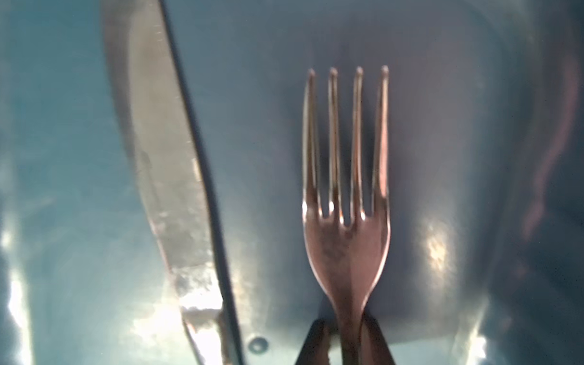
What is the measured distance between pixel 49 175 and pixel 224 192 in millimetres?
45

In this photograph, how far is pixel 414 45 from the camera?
2.86 inches

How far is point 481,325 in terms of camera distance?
0.305 ft

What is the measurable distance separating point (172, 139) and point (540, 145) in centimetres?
9.6

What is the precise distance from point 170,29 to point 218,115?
0.022 metres

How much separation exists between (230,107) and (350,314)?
6.0 centimetres

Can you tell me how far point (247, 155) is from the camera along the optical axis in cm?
8.7

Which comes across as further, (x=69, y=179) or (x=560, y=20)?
(x=69, y=179)

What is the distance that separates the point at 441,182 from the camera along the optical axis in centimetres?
8.2

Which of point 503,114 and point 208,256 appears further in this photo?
point 208,256

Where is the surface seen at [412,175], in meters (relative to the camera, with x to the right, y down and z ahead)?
(0.032, -0.002, 0.081)

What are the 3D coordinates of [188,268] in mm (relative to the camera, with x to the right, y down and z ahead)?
(-28, 22, 99)

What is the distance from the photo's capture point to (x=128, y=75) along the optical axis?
0.278ft

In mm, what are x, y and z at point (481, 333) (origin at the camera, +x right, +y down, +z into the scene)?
(58, 43, 93)

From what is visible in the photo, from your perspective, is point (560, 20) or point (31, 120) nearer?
point (560, 20)

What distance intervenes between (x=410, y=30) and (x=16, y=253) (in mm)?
119

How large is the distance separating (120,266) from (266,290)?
0.041 metres

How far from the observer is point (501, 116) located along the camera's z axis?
0.075 metres

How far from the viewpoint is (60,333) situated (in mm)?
112

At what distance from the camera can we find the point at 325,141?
0.080 meters

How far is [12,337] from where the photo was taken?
0.113 metres
